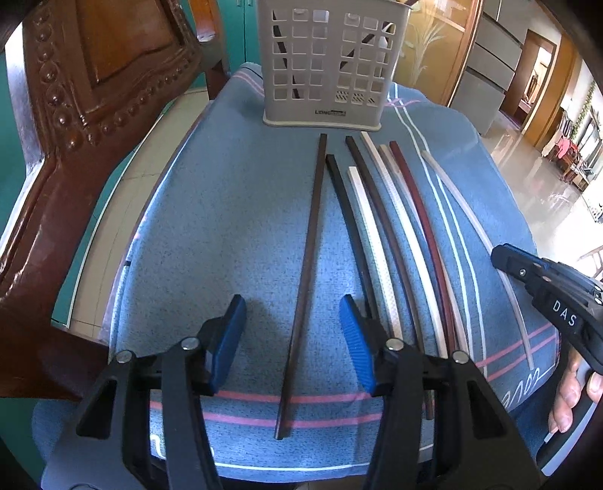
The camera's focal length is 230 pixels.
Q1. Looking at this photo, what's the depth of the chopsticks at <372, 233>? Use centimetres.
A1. around 14.8 centimetres

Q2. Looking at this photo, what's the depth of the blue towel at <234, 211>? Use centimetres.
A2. around 15.8 centimetres

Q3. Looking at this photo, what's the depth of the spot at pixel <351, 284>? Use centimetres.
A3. around 13.2 centimetres

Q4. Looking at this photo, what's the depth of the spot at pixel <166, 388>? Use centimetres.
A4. around 5.3 centimetres

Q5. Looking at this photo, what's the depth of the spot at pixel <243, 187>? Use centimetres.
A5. around 17.1 centimetres

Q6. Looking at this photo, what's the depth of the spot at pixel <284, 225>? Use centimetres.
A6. around 15.4 centimetres

